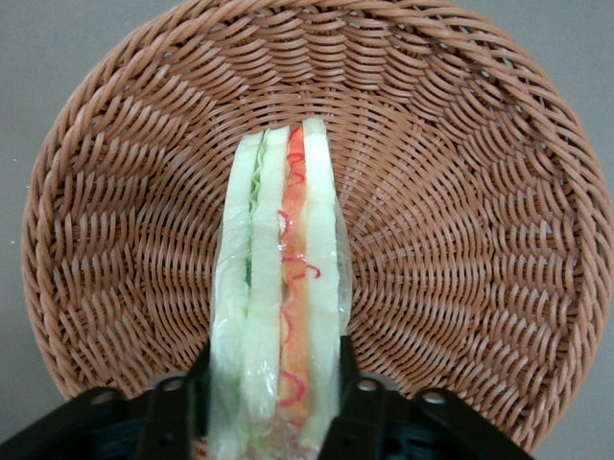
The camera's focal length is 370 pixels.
**Question:** How far from the camera would you say pixel 80,161 is?
**Answer:** 181 millimeters

**Question:** Give a pixel on a sandwich, and its distance along the optical axis in mm.
**Answer:** 282,296, 134 millimeters

**Question:** What depth does the camera see pixel 598,101 at?
**Answer:** 218 millimeters

